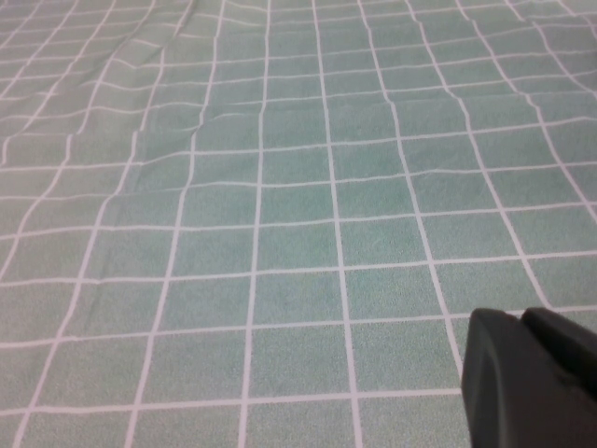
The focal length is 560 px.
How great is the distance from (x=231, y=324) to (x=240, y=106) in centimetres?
22.3

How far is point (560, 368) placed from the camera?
72mm

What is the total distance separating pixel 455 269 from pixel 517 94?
189 mm

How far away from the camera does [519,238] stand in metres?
0.313

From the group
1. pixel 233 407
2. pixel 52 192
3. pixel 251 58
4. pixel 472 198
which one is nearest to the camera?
pixel 233 407

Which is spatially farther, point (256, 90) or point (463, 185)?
point (256, 90)

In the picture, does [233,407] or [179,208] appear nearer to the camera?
[233,407]

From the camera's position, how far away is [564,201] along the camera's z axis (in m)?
0.332

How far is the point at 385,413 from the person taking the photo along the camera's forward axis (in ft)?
0.794

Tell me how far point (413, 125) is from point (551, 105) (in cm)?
9.8

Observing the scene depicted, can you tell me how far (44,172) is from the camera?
40.5 cm

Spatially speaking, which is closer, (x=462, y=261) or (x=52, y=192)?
(x=462, y=261)

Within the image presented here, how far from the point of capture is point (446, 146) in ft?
1.257

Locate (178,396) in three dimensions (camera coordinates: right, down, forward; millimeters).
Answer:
(-53, 75, 258)

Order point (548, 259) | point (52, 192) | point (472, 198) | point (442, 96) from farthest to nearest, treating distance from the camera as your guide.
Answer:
1. point (442, 96)
2. point (52, 192)
3. point (472, 198)
4. point (548, 259)

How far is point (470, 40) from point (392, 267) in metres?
0.295

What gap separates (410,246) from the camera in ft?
1.035

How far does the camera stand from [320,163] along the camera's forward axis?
0.382 m

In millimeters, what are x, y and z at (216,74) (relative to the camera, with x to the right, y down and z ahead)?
(-70, -140, 502)

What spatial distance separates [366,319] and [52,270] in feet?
0.601

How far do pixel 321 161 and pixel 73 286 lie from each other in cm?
17.6

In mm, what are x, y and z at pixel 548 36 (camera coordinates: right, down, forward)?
(221, -171, 497)

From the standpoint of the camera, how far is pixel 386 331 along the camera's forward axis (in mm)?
274
